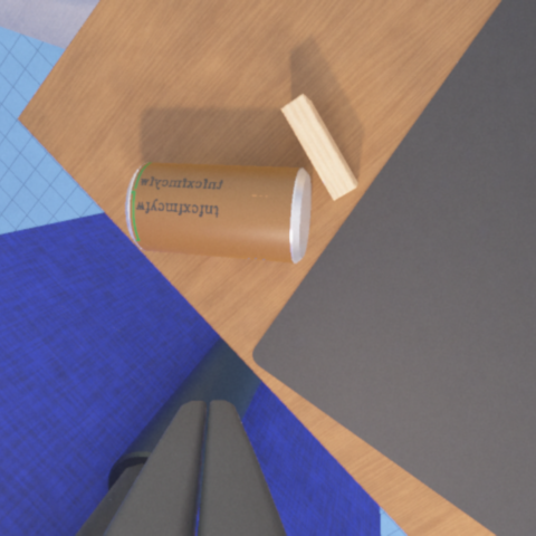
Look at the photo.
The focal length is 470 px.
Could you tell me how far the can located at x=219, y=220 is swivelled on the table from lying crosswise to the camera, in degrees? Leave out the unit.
2
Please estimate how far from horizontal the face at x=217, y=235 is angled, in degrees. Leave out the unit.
22
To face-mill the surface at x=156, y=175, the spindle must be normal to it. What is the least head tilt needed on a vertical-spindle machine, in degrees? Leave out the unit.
50
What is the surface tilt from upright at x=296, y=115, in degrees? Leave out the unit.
90
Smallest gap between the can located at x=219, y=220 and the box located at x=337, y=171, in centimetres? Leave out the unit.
0.7
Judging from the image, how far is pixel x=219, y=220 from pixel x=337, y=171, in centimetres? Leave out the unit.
8.3
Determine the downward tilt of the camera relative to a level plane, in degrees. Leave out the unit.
72
